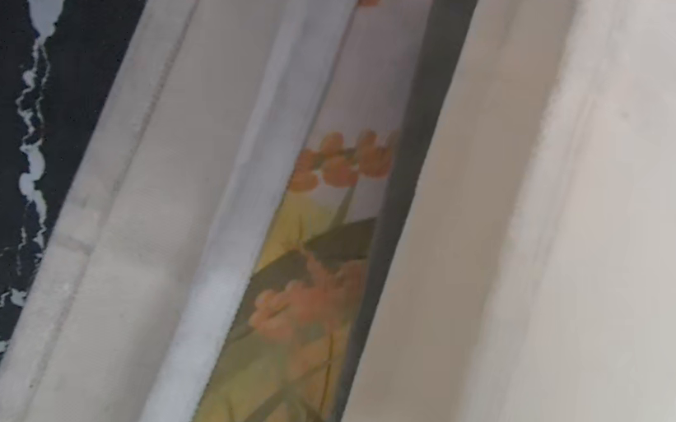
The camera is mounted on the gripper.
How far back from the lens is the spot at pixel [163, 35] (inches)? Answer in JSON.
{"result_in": 7.6}
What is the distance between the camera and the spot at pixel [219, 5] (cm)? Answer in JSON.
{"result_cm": 19.6}
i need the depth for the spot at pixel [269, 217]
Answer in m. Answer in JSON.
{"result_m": 0.182}
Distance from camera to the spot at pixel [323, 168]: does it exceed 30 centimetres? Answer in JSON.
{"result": false}
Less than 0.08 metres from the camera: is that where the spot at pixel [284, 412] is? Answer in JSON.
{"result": false}
